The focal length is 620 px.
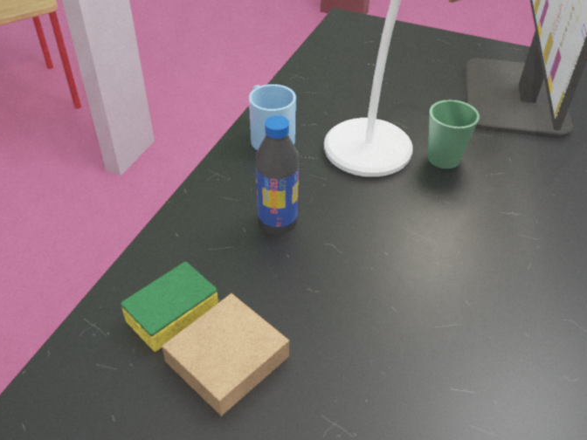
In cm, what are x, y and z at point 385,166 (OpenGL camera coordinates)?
(13.8, 8.1, -93.4)

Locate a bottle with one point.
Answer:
(277, 178)

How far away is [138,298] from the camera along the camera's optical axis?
0.726 meters

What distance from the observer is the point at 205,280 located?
746mm

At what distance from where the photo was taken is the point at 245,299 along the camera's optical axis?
77.3 centimetres

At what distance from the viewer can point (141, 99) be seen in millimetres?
2280

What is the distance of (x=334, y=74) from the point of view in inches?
45.39

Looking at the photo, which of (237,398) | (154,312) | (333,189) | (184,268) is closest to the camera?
(237,398)

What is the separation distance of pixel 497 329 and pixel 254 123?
46.3cm

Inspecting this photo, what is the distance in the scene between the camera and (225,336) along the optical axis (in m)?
0.693

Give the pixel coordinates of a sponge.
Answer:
(169, 305)

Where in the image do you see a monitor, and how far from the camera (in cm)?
(562, 69), 80.0 cm

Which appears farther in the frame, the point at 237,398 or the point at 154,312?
the point at 154,312

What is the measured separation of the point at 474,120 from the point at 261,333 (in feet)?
1.542

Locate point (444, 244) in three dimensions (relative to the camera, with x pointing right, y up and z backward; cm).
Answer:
(20.4, -3.4, -84.4)

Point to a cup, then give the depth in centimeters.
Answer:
(449,137), 91.0 centimeters

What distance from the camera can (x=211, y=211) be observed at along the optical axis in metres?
0.885

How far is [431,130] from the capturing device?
92.7 centimetres

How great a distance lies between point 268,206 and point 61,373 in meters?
0.323

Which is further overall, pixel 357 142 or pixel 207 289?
pixel 357 142

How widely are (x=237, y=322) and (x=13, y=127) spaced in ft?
7.096
